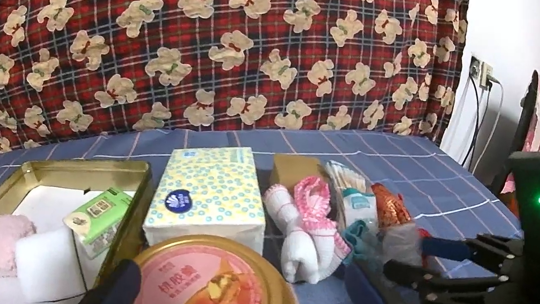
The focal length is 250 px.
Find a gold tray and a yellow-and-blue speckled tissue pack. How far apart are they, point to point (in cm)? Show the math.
Gold tray: at (82, 175), depth ~ 26.0 cm
Yellow-and-blue speckled tissue pack: at (208, 192), depth ~ 20.7 cm
Difference across the image ~ 16.5 cm
Depth difference = 26.0 - 20.7 = 5.3 cm
Distance = sqrt(difference across the image**2 + depth difference**2) = sqrt(16.5**2 + 5.3**2) = 17.3 cm
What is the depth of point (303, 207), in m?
0.209
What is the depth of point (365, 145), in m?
0.462
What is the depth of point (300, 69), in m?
0.436
